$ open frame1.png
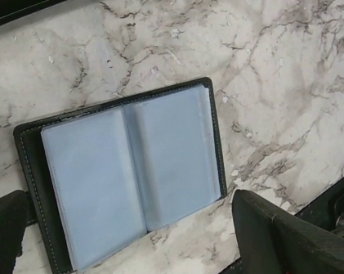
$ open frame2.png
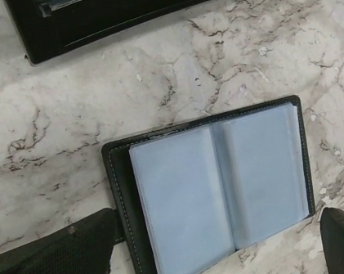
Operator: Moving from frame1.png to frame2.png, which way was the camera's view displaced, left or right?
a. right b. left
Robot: b
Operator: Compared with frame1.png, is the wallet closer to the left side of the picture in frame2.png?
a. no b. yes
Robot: a
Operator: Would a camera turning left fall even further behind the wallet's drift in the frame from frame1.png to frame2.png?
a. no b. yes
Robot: b
